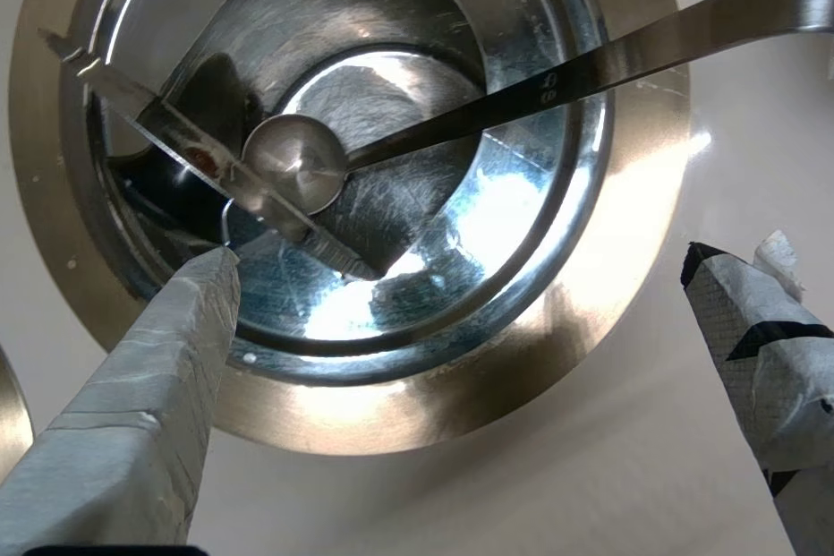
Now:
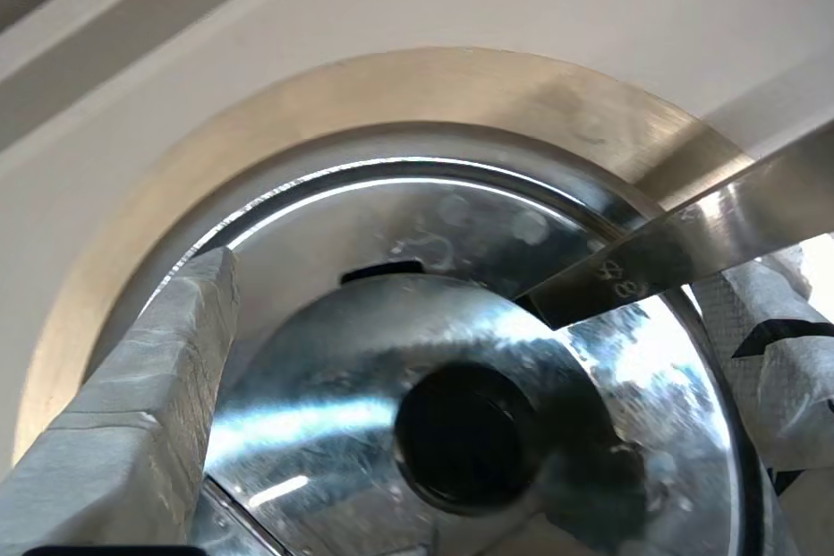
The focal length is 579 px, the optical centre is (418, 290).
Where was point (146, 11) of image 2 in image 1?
out of view
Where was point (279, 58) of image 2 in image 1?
out of view
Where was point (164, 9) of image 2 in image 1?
out of view
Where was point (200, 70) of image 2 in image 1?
out of view
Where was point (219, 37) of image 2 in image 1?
out of view
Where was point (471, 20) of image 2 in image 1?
out of view
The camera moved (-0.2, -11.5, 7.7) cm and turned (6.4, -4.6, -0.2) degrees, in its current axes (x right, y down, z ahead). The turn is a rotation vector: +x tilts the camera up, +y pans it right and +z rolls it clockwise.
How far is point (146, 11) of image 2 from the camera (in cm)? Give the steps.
Match in image 1: out of view, so can't triangulate
Estimated depth ≈ 21.0 cm
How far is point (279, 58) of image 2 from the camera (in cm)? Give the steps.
Match in image 1: out of view, so can't triangulate
Estimated depth ≈ 21.4 cm
